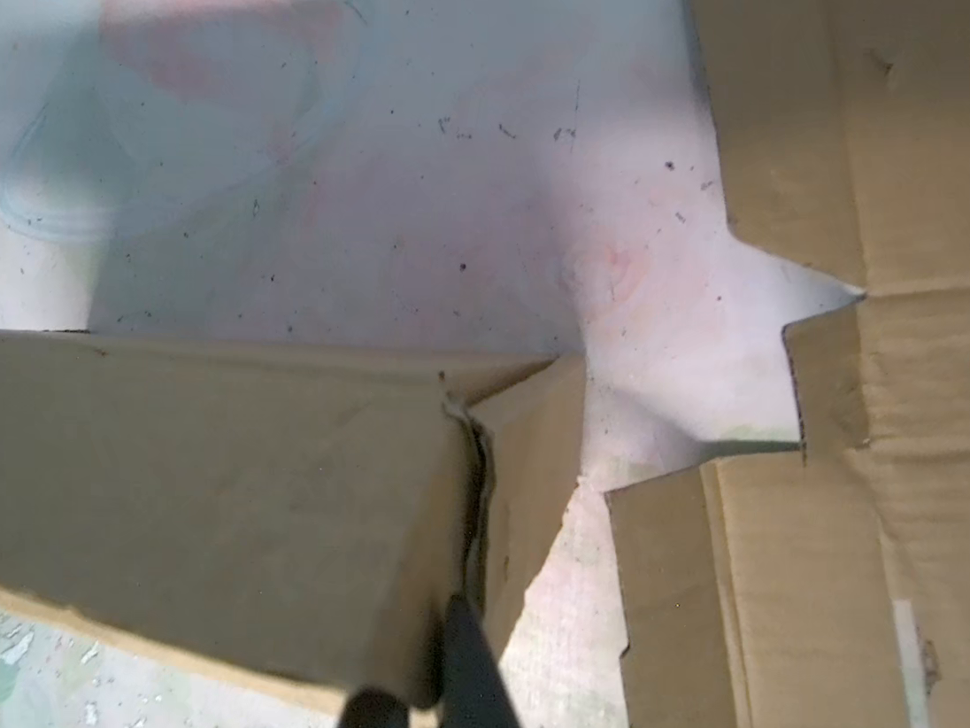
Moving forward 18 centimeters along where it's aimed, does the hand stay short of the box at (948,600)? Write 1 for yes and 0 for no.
0

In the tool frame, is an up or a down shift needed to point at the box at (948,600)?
down

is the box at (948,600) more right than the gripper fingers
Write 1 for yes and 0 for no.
1

